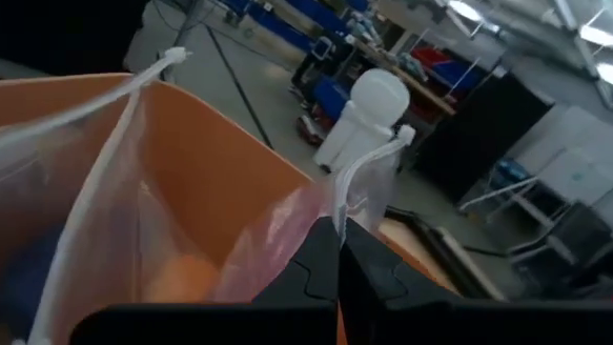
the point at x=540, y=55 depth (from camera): 485 centimeters
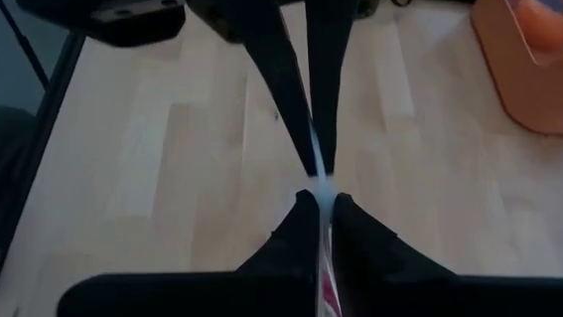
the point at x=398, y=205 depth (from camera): 35 centimeters
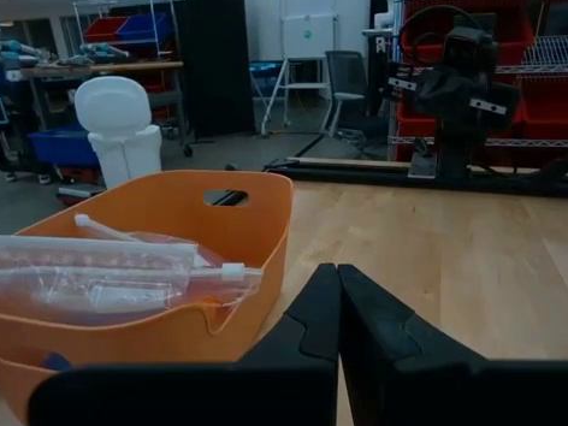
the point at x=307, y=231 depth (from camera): 58 centimeters
